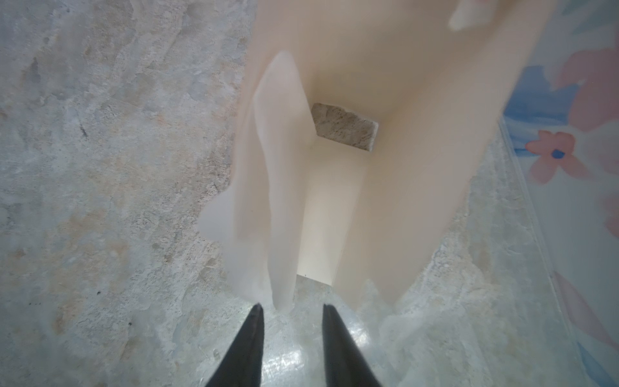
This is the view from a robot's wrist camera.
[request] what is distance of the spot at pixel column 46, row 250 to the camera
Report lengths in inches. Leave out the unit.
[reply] 7.0
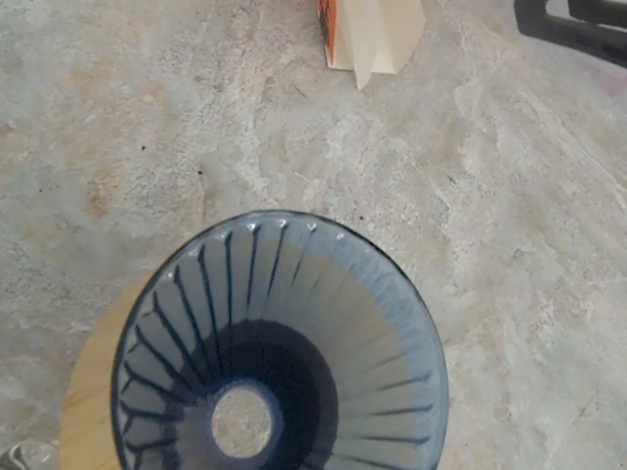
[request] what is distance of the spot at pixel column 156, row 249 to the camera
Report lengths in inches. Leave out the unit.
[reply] 14.9
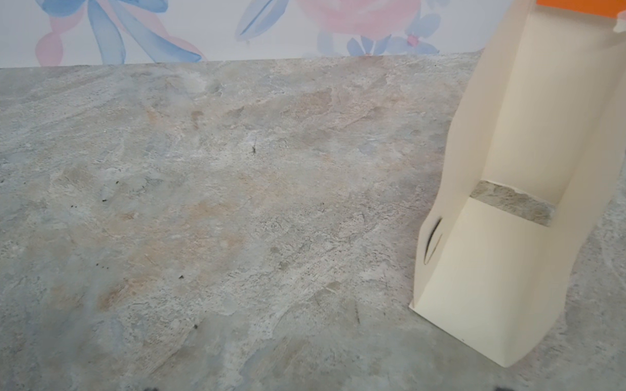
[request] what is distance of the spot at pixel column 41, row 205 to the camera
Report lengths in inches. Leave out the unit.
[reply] 10.4
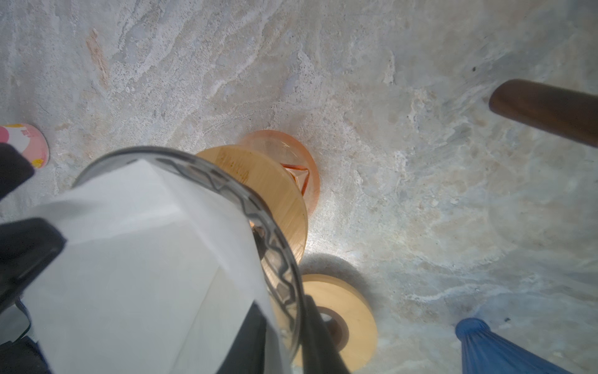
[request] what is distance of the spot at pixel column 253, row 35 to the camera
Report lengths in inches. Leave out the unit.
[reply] 7.9
